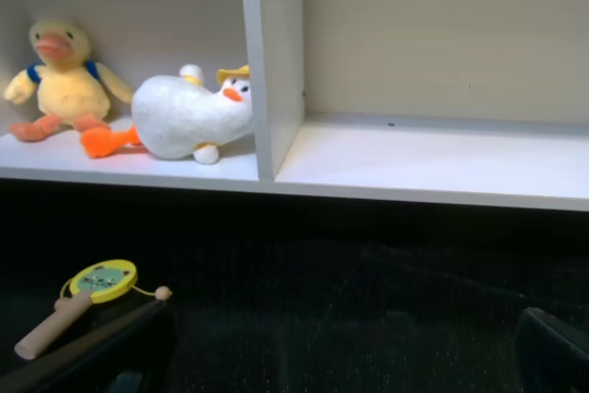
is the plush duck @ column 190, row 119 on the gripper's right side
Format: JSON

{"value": false}

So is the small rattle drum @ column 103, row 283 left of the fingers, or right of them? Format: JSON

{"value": "left"}

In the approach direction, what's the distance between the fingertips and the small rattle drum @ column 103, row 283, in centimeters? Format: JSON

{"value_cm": 15.6}

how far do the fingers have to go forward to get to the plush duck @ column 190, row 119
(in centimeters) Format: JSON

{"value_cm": 23.2}

